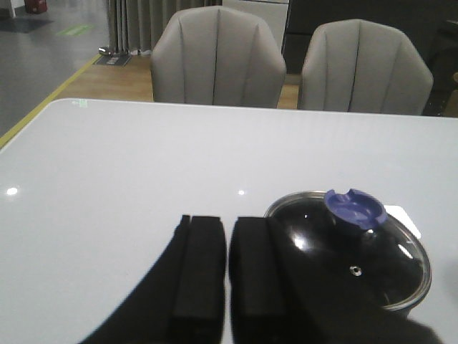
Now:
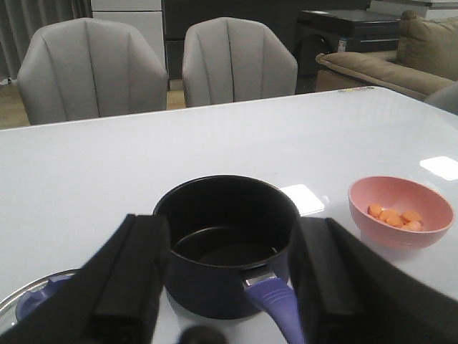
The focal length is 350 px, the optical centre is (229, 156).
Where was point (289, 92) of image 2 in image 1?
[416, 110]
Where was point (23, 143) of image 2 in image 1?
[149, 118]
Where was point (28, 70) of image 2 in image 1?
[162, 49]
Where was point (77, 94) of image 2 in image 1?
[198, 77]
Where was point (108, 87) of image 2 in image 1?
[226, 75]
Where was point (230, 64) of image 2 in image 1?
[354, 70]
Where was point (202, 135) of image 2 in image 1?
[314, 143]
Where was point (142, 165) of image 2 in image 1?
[251, 162]
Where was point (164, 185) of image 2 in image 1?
[270, 188]
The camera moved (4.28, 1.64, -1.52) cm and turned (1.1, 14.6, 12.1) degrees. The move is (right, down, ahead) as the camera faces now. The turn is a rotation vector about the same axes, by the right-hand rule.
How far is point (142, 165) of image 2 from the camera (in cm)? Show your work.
Same point in image 1: (251, 162)
Lens distortion: small
With the camera's turn undone = (251, 162) rotated by (-1.1, -14.6, -12.1) degrees = (163, 174)
Disparity in x = 163 - 142 = 21 px
Pixels from centre = 163 - 229 = -66 px
Depth = (focal length * move right - pixels from centre * move ahead) / disparity = (350 * 4.28 - (-66) * (-1.52)) / 21 = (1498 - 100.32) / 21 = 1397.68 / 21 = 66.6 cm
